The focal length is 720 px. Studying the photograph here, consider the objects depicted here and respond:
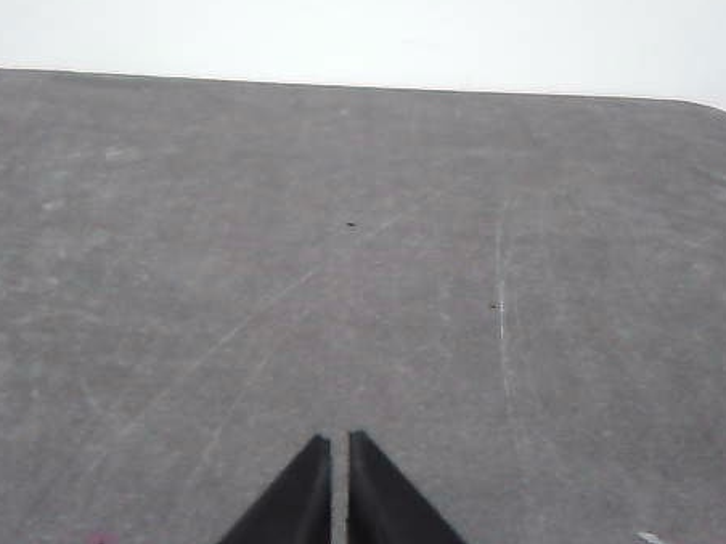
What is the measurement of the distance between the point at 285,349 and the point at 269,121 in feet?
1.044

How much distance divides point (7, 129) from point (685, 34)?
59.6cm

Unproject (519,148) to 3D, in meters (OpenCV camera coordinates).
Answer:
(0.127, -0.100, 0.596)

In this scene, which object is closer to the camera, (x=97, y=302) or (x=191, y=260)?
(x=97, y=302)

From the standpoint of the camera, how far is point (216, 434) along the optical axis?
0.291 metres

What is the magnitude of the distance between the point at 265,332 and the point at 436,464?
111mm

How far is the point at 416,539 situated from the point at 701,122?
0.694 m

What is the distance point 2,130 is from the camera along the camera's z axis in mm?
549

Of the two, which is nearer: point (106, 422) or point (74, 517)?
point (74, 517)

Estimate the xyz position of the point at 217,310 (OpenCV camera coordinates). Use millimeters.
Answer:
(-74, 20, 367)

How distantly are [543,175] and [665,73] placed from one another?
24.7 centimetres

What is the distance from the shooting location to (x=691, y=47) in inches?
27.34

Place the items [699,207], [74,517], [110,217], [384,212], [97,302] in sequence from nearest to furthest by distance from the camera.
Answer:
[74,517]
[97,302]
[110,217]
[384,212]
[699,207]

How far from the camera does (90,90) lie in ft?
2.122

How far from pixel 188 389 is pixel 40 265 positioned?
0.449 ft

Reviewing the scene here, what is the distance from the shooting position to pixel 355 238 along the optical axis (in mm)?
443

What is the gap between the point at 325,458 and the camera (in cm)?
11.5

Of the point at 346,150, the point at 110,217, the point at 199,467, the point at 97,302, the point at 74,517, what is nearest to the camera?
the point at 74,517

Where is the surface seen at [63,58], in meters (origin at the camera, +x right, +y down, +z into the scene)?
(-0.282, -0.201, 0.681)

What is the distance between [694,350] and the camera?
1.209 feet

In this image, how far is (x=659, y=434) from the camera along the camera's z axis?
31.3cm

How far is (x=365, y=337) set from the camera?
356 millimetres

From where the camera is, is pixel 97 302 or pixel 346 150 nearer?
pixel 97 302
